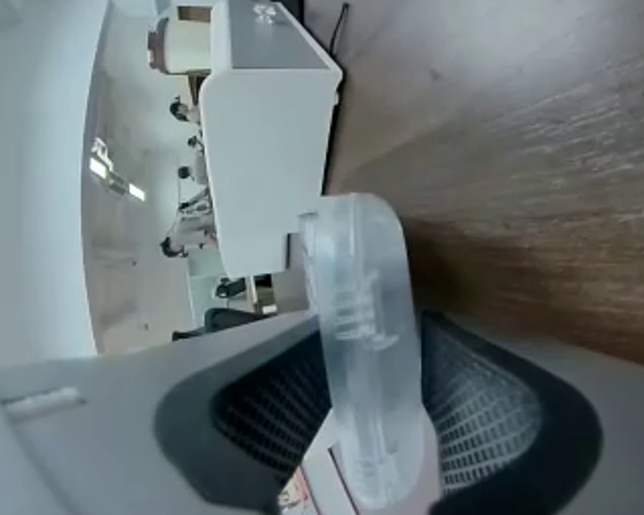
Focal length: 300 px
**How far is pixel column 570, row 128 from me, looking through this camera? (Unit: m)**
approx. 0.051 m

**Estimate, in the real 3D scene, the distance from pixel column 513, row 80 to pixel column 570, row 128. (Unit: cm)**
approx. 2.2 cm

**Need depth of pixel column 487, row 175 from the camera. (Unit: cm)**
approx. 8.0 cm

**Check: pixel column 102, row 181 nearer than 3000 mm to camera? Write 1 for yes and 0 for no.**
0

